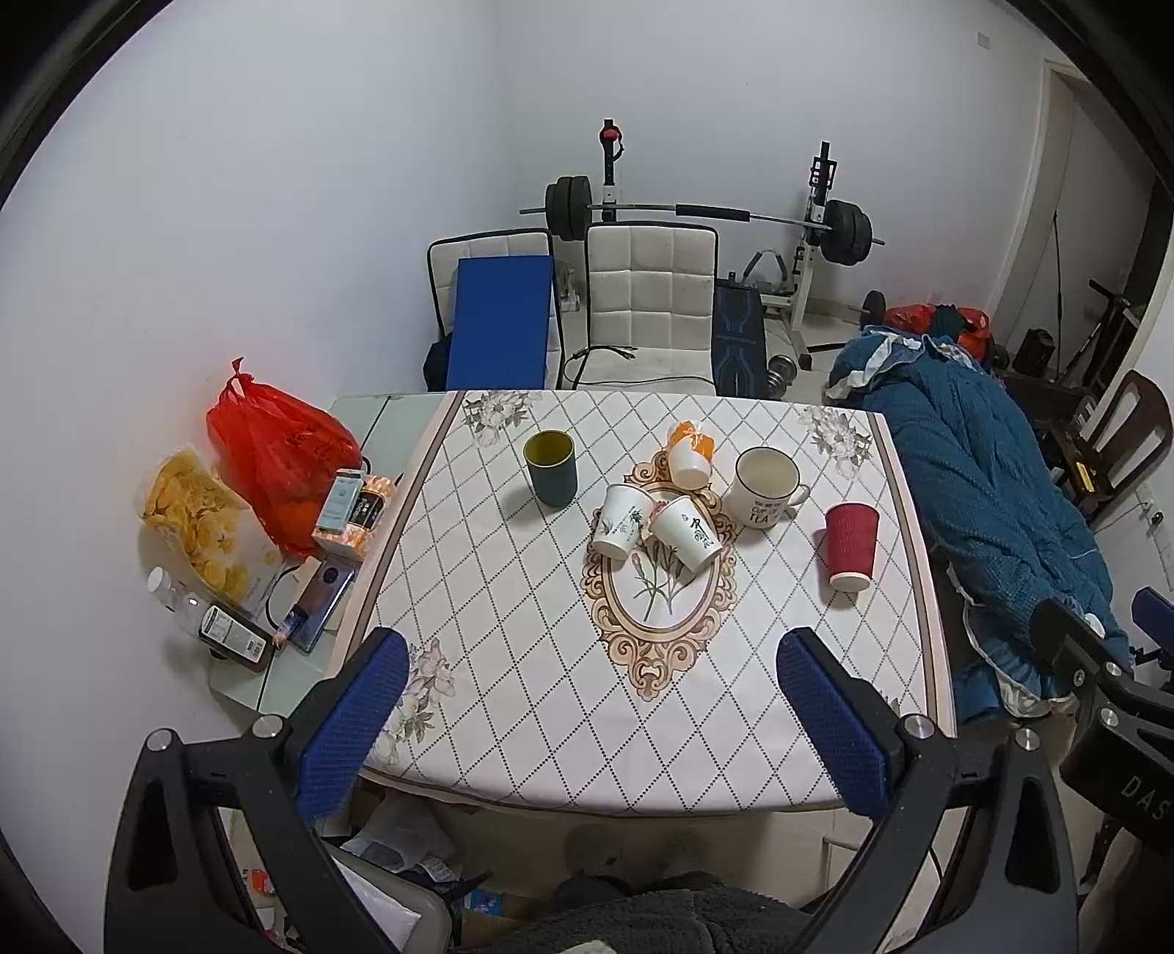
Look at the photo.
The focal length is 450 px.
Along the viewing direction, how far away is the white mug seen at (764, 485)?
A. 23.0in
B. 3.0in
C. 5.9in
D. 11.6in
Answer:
A. 23.0in
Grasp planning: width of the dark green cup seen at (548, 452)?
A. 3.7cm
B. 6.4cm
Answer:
B. 6.4cm
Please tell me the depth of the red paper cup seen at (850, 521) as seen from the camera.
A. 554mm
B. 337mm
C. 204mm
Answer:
A. 554mm
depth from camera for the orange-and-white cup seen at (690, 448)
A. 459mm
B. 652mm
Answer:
B. 652mm
